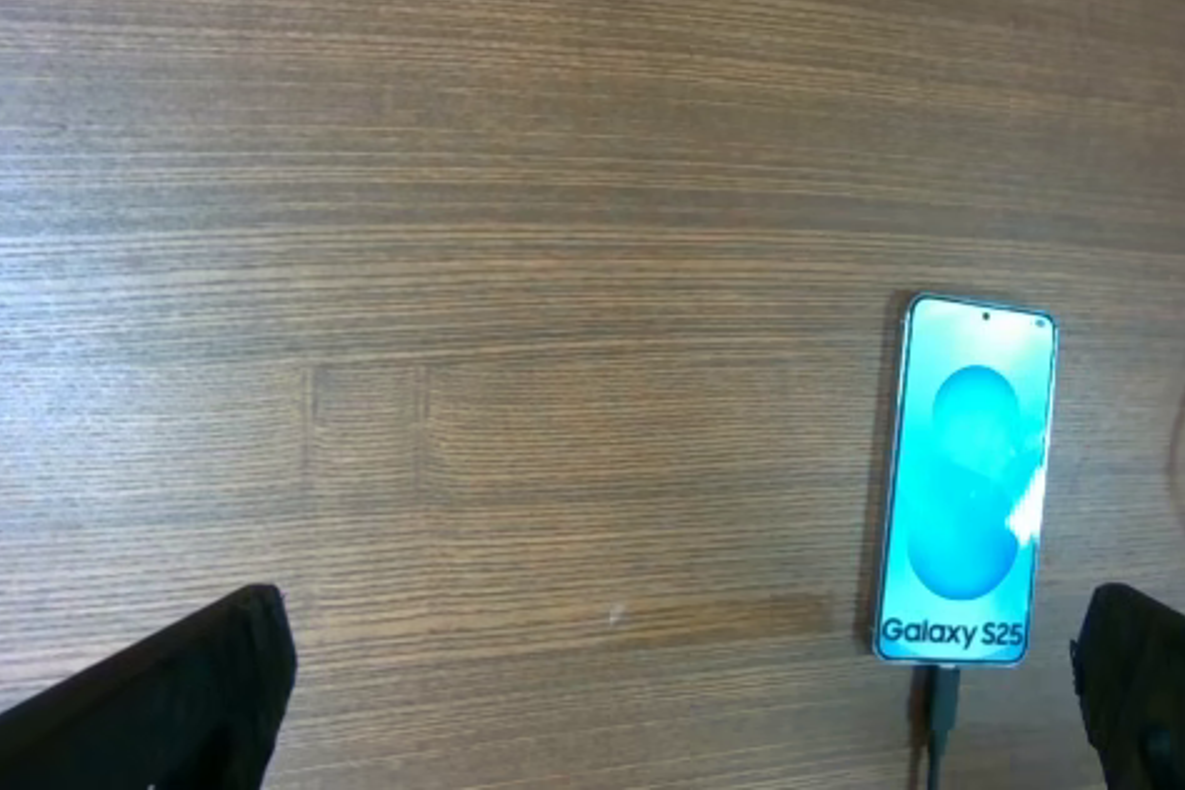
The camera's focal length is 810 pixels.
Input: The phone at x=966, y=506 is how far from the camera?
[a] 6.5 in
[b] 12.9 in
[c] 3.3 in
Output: b
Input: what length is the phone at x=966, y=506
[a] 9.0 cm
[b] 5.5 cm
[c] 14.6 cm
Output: c
